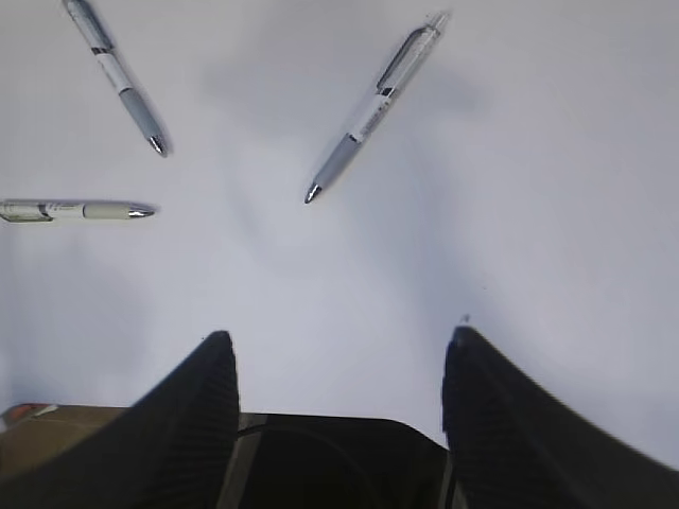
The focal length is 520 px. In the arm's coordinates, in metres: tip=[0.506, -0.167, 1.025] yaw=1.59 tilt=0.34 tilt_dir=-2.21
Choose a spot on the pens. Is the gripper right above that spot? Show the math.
Pens: at (69, 210)
Where the gripper would land: (425, 199)
Error right in the picture ≈ -0.267 m
Error up in the picture ≈ -0.019 m
Picture right, in the arm's axes = (cos(yaw), sin(yaw)) = (cos(1.59), sin(1.59)) = (-0.019, 1.000)
Picture up, in the arm's axes = (-sin(yaw), cos(yaw)) = (-1.000, -0.019)
Move = error right · picture right + error up · picture up = -0.267 · (-0.019, 1.000) + (-0.019) · (-1.000, -0.019) = (0.024, -0.267) m
Target = tip + move = (0.506, -0.167) + (0.024, -0.267) = (0.530, -0.434) m
Distance to move = √(0.024² + (-0.267)²) = 0.268 m
Lined up (within 0.02 m)? 0.268 ≥ 0.02, so no
